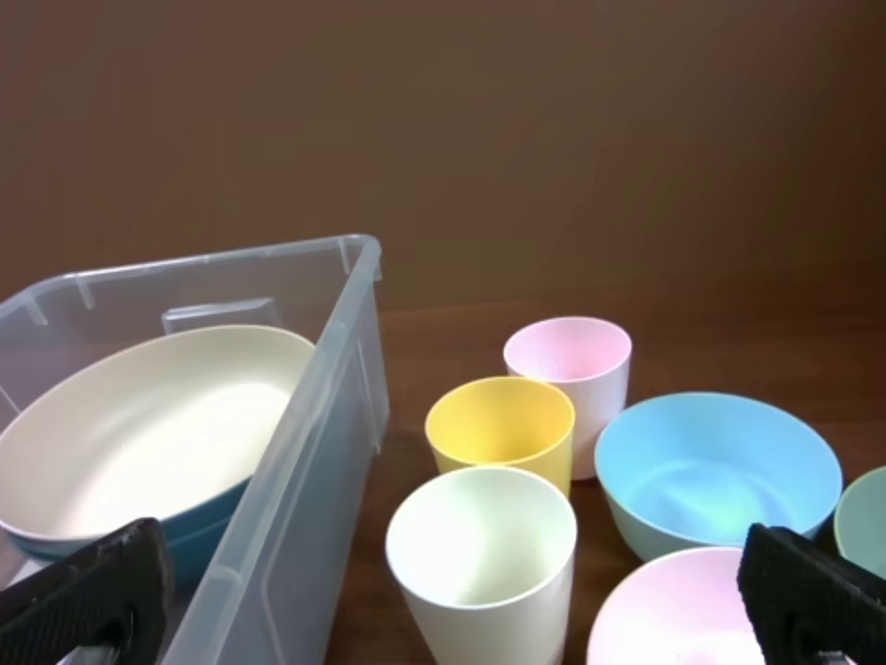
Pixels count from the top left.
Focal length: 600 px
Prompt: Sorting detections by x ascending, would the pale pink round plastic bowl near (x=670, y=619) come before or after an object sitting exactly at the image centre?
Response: after

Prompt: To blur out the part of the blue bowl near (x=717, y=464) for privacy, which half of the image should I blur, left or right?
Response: right

